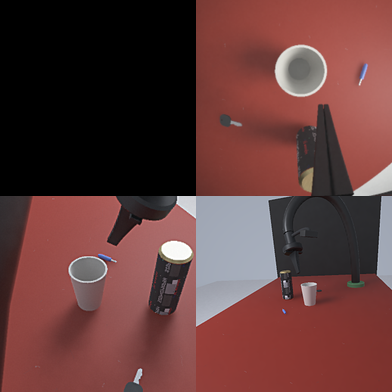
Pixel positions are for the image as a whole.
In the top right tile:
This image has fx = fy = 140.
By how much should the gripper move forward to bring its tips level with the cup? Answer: About 12.9 cm, forward only.
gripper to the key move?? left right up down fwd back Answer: 18.5 cm left, 10.7 cm down and 7.1 cm forward in the hand's frame.
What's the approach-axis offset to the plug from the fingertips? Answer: It's 13.6 cm.
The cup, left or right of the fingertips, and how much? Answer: About 3.2 cm left.
